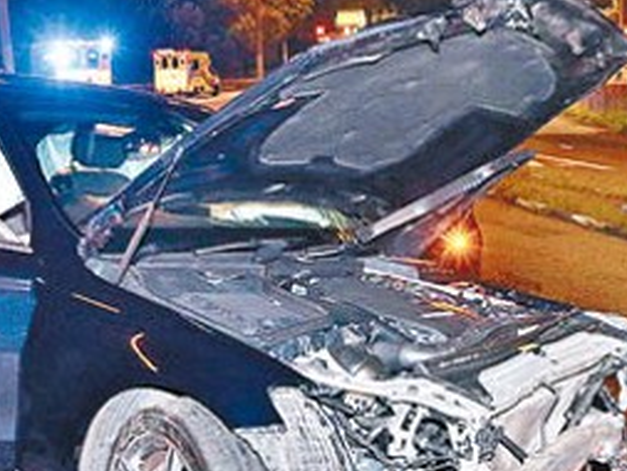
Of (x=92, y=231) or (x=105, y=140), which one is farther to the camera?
(x=105, y=140)

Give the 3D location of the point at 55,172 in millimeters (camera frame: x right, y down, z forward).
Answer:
(-1020, -250, 5094)

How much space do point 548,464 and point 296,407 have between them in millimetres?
912

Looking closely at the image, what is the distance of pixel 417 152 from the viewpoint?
5.01 m

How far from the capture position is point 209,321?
13.9 ft

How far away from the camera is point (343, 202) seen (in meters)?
5.21

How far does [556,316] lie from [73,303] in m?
1.79

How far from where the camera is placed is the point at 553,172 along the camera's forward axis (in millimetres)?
22148

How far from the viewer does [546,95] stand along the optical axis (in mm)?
4717

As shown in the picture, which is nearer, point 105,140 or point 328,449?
point 328,449

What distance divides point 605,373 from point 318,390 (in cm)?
122

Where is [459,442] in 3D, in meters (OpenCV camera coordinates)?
(0.43, 0.61, 3.83)

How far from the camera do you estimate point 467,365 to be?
13.9 ft

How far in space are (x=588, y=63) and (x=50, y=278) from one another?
1.99 m

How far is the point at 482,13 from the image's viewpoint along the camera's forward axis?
4.11m

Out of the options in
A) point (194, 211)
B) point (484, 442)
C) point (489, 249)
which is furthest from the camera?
point (489, 249)

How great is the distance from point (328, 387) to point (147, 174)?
1.04m

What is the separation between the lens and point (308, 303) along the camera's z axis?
15.7ft

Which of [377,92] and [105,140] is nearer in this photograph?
[377,92]

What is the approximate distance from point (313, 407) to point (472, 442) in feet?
1.63

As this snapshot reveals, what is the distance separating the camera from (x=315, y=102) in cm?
438

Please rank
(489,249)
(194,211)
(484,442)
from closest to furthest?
1. (484,442)
2. (194,211)
3. (489,249)

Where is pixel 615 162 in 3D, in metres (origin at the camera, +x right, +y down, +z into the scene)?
(5.91, -1.42, 25.80)
